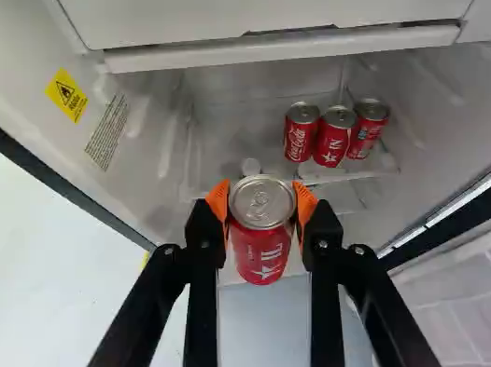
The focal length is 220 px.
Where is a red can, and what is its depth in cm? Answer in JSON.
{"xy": [338, 121], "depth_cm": 34.1}
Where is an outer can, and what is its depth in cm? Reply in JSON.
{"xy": [372, 112], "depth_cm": 35.2}
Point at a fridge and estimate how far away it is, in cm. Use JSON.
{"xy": [180, 33], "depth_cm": 18.0}
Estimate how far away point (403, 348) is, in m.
0.079
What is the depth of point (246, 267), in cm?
18.8
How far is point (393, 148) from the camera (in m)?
0.406
